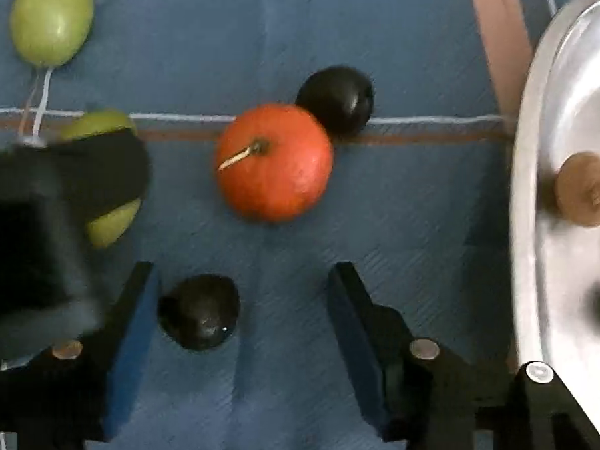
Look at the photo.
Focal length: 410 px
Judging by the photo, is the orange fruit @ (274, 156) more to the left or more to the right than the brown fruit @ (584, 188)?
Left.
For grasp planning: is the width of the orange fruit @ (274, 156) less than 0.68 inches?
No.
